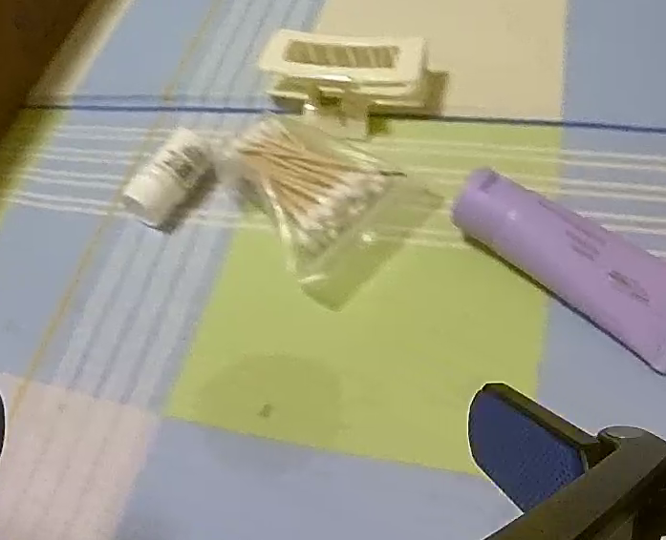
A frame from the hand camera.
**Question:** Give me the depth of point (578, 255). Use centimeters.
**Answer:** I'd estimate 27.3 cm.

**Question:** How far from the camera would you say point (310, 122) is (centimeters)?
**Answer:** Depth: 36.2 cm.

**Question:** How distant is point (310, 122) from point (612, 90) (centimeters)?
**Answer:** Estimated: 15.8 cm.

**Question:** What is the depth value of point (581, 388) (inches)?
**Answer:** The camera is 10.4 in from point (581, 388).

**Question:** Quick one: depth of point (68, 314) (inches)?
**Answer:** Roughly 13.1 in.

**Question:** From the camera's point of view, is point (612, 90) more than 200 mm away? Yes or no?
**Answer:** yes

